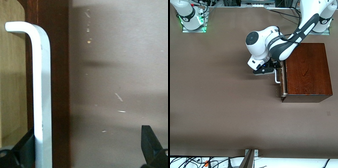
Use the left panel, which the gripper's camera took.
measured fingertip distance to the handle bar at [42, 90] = 6.9 centimetres.
